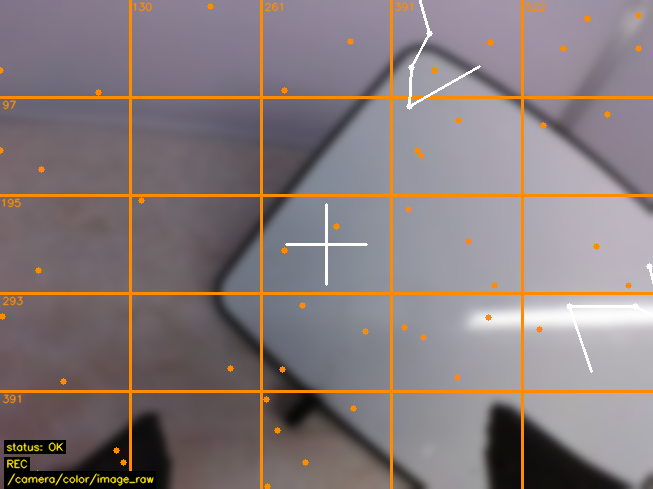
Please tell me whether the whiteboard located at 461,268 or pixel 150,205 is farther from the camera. pixel 150,205
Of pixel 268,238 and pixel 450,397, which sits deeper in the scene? pixel 268,238
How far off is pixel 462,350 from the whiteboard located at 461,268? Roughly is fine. 6 cm
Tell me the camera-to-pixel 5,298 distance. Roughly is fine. 25 cm
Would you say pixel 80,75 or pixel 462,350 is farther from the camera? pixel 80,75
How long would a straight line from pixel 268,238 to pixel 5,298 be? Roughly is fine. 24 cm
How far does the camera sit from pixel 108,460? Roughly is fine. 7 cm
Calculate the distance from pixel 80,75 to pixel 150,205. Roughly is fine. 24 cm
